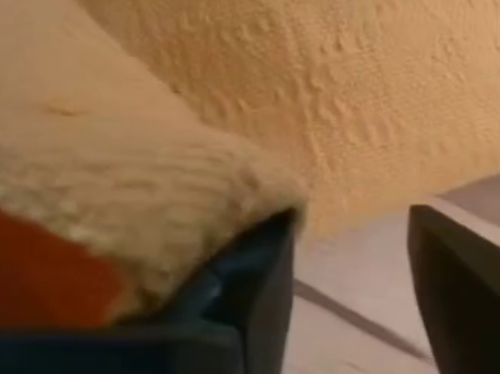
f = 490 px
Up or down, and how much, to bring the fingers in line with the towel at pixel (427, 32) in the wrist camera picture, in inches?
up 1.3 in
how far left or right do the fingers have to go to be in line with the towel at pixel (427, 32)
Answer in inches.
right 1.2 in
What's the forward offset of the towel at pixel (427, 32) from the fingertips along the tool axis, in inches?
about 3.0 in
